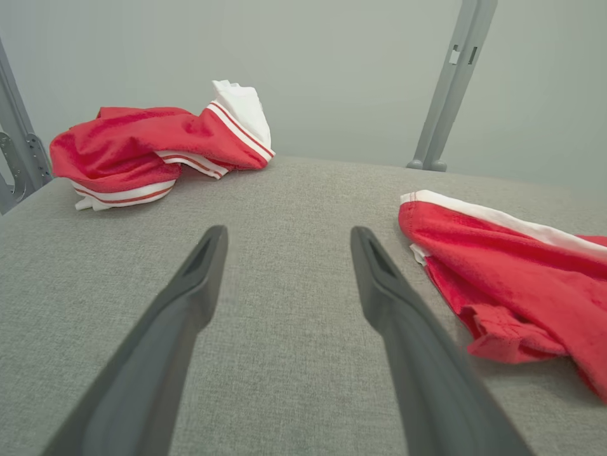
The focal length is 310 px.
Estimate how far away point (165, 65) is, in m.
0.609
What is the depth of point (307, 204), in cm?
30.9
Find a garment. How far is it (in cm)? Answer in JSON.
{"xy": [119, 154], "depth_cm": 27.6}
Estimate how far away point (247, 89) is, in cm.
40.8
